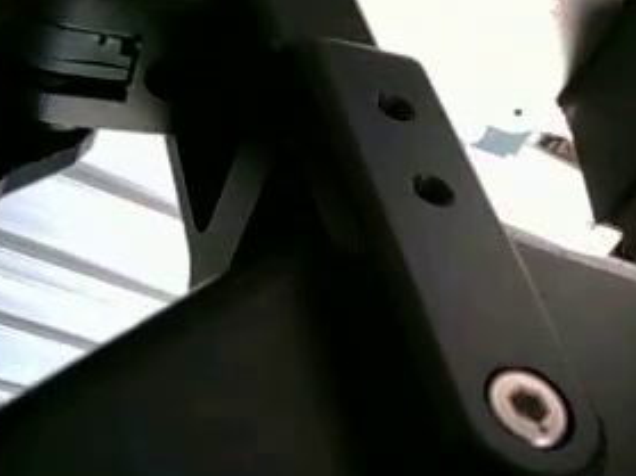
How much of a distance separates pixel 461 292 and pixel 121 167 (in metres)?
0.219

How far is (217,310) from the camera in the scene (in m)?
0.079

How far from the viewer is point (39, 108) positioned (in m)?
0.118

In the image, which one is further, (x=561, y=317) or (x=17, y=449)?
(x=561, y=317)

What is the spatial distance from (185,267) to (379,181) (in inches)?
9.10

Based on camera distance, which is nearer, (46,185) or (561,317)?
(561,317)

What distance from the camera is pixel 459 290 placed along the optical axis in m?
0.075

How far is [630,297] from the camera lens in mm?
94

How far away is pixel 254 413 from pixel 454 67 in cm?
10.2

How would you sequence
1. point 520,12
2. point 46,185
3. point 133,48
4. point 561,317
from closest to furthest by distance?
point 561,317 → point 133,48 → point 520,12 → point 46,185

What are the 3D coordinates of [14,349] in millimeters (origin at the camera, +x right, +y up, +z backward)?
(-109, -42, -350)

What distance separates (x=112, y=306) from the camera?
0.324 metres

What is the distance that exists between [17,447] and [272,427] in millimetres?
18

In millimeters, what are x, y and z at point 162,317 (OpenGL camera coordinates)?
(-13, -7, -78)

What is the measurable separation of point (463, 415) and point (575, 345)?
1.01 inches

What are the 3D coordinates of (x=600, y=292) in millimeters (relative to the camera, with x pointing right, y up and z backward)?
(30, -6, -94)

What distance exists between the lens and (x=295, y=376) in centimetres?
7.5

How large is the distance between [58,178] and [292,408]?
22.9 centimetres

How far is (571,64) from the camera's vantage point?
15.9 centimetres

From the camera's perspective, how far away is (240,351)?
0.076 m

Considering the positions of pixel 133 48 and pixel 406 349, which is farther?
pixel 133 48

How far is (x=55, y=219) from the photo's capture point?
30.0cm

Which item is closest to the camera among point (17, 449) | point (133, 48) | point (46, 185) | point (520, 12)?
point (17, 449)
